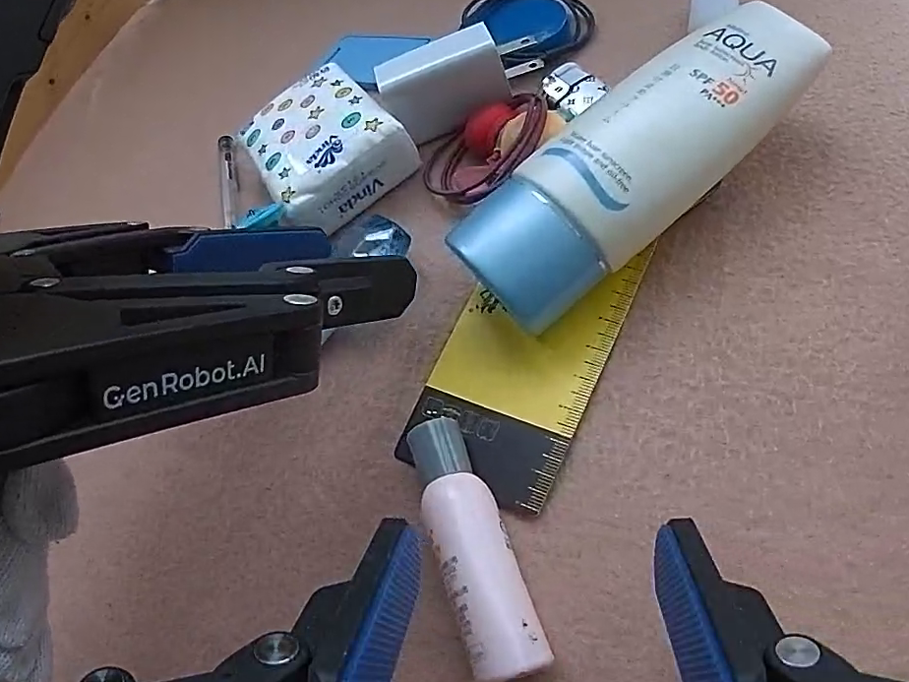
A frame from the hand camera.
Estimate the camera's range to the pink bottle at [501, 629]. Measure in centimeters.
Roughly 13.4 cm.
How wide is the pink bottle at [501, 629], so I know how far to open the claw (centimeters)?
Roughly 1.8 cm.
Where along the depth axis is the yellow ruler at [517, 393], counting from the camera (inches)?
Roughly 6.9 in.
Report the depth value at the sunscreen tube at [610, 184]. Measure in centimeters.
Roughly 15.9 cm.
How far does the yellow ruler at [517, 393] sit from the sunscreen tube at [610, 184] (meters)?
Roughly 0.065 m.
